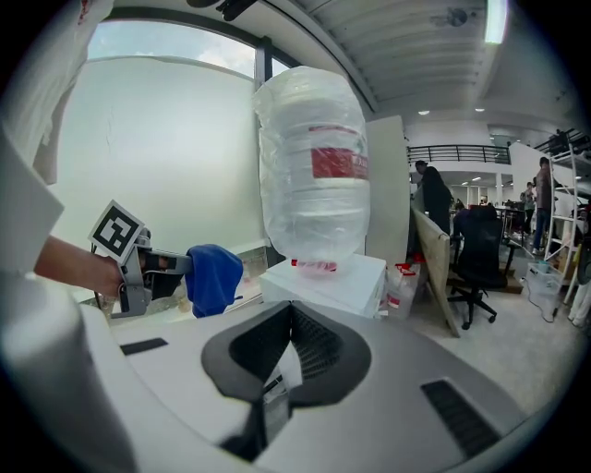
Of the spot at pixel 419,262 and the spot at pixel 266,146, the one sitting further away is the spot at pixel 419,262.
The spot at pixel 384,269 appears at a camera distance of 367 millimetres.
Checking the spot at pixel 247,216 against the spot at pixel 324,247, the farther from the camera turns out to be the spot at pixel 247,216.
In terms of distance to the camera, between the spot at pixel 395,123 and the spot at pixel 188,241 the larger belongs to the spot at pixel 395,123.
